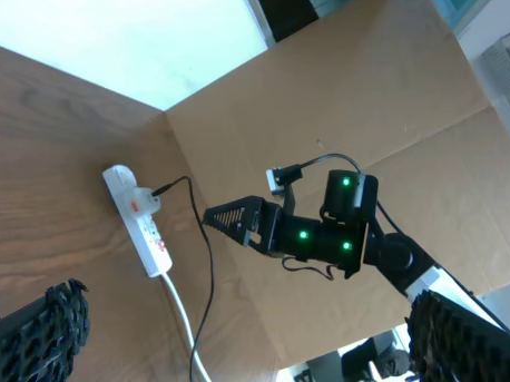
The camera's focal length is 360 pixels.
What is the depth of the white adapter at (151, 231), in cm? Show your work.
Actual size ≈ 20.3 cm
Opposite edges: (120, 165), (168, 268)
Size in the image = sqrt((168 - 120)^2 + (268 - 165)^2) = 114 px
Depth = focal length * actual size / size in the image = 360 * 20.3 / 114 = 64.1 cm
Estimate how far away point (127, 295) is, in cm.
55.4
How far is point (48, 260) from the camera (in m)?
0.446
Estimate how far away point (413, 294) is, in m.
0.422
